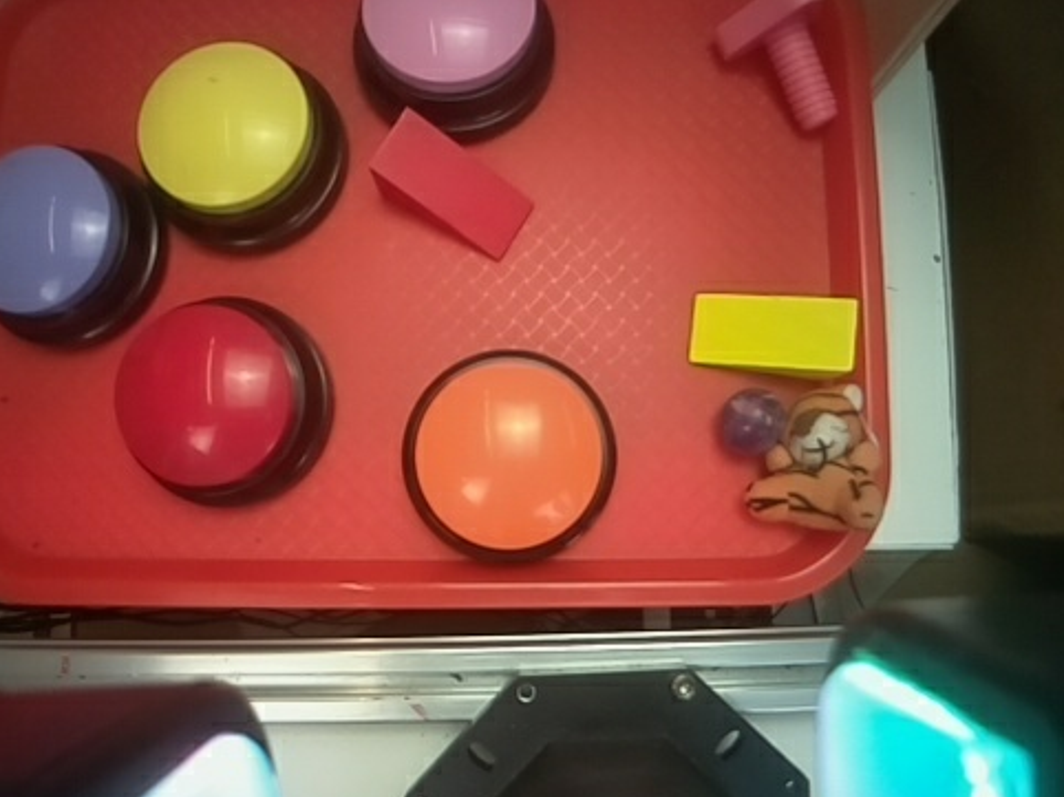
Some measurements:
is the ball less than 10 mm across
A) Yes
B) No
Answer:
B) No
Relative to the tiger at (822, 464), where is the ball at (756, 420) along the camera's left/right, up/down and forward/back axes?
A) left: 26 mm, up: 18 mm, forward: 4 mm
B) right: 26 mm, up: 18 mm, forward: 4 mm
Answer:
A) left: 26 mm, up: 18 mm, forward: 4 mm
